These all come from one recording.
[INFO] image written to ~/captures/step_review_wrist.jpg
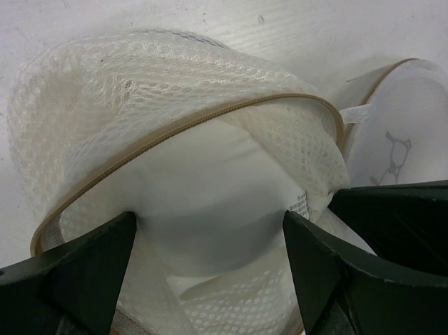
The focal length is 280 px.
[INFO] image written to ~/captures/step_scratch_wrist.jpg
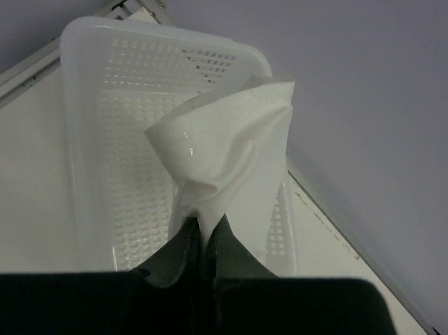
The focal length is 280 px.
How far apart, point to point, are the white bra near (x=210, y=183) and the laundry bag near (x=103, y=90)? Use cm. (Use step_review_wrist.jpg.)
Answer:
7.3 cm
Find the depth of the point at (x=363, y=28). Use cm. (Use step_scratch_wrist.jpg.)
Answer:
30.8 cm
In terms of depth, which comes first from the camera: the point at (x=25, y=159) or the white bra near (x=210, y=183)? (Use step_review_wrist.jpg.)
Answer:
the white bra near (x=210, y=183)
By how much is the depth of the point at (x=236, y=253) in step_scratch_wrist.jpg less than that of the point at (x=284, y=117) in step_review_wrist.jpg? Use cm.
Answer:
4.9 cm
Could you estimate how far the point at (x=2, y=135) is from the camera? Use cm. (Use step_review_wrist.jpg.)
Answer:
16.9 cm
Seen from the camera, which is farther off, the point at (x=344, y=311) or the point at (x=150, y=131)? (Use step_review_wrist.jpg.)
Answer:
the point at (x=150, y=131)
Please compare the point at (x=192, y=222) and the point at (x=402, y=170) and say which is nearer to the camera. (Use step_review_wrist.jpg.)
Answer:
the point at (x=192, y=222)
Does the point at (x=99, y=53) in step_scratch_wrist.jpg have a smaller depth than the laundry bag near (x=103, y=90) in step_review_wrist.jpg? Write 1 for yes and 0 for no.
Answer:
0
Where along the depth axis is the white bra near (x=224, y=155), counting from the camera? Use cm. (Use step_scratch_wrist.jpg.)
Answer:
13.2 cm
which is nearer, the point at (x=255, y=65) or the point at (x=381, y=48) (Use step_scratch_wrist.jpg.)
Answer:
the point at (x=381, y=48)
